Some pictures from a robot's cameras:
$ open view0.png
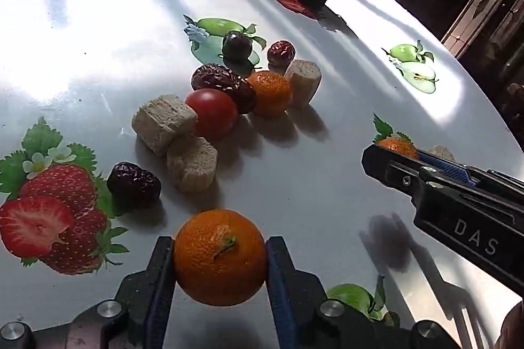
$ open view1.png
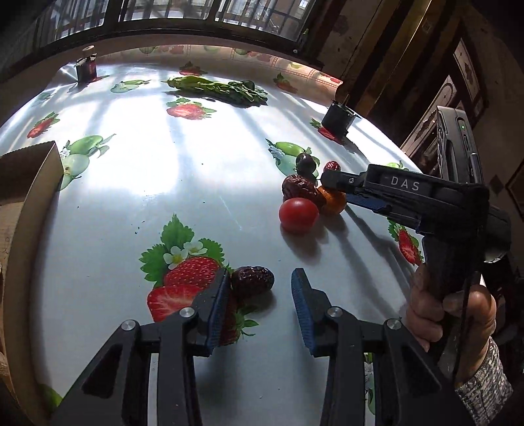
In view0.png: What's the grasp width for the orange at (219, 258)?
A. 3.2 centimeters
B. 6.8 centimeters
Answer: A.
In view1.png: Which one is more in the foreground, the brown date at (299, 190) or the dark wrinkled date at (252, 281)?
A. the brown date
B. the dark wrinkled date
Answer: B.
